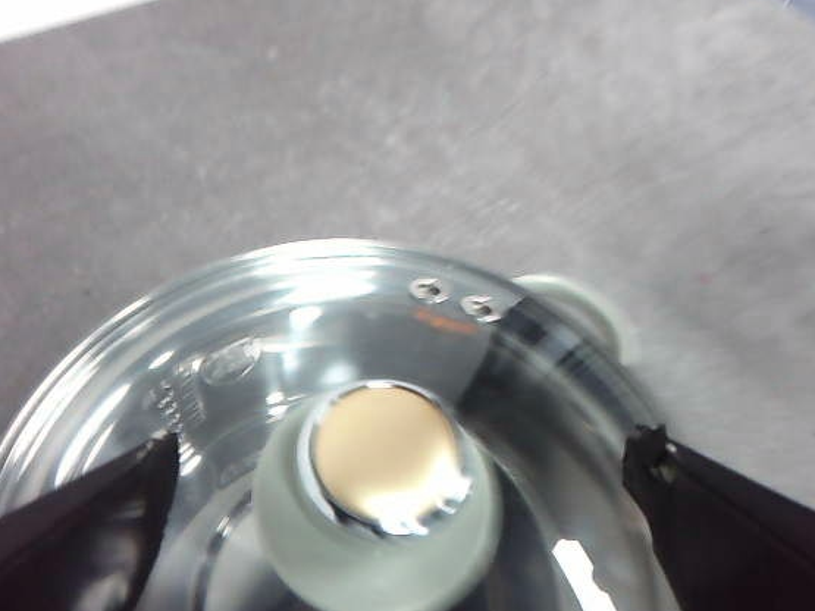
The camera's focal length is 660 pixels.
What is the remaining forward travel for the fingers to reach the lid seen at (403, 432)?

0.046 meters

Is the gripper pointing at the lid seen at (403, 432) tightly enough, meaning within 0.01 meters? (Y/N)

N

